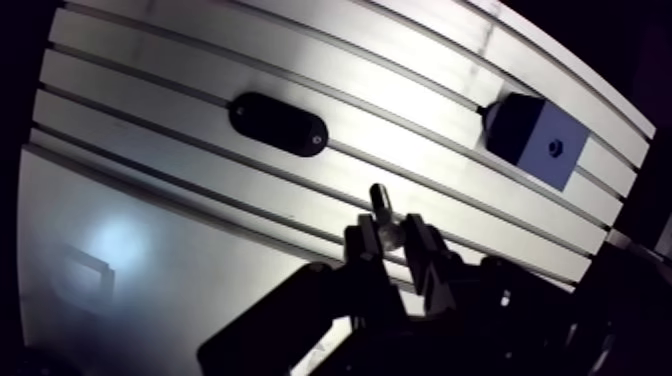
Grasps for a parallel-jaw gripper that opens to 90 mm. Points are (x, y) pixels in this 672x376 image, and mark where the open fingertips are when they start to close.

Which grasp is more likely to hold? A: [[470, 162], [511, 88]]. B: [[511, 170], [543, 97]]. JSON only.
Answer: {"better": "B", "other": "misses"}

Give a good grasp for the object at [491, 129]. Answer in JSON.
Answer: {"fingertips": [[521, 174], [540, 94]]}

